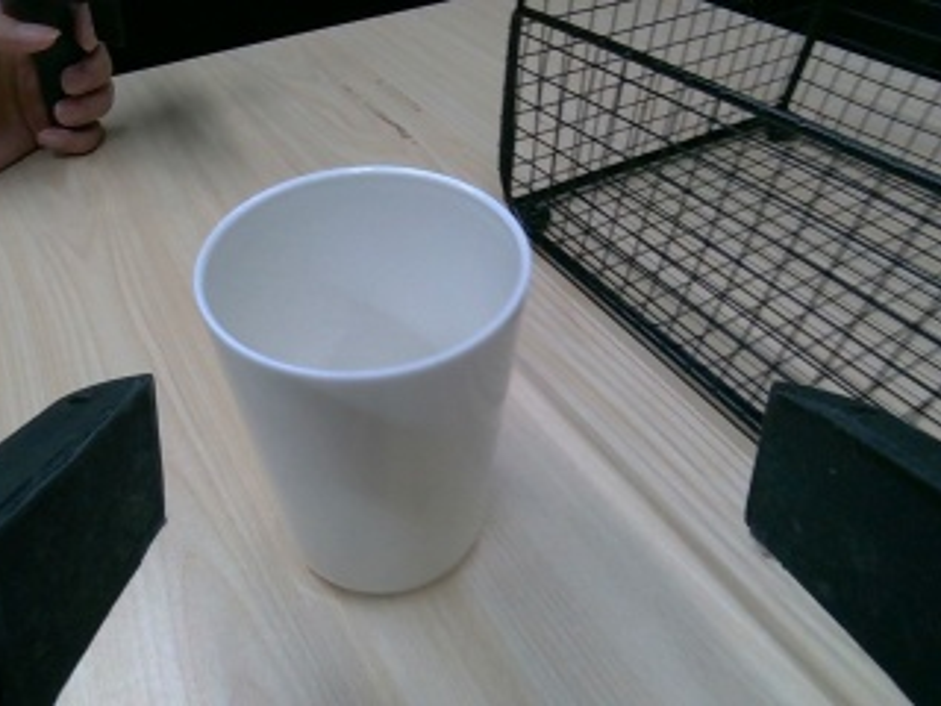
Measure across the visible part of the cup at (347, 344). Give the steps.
True size ≈ 11.0 cm
Edges: (305, 557), (384, 165)
Size in pixels = √((384 - 305)² + (557 - 165)²) = 400 px
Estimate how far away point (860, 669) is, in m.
0.17
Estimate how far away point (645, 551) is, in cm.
19.8
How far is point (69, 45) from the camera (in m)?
0.34
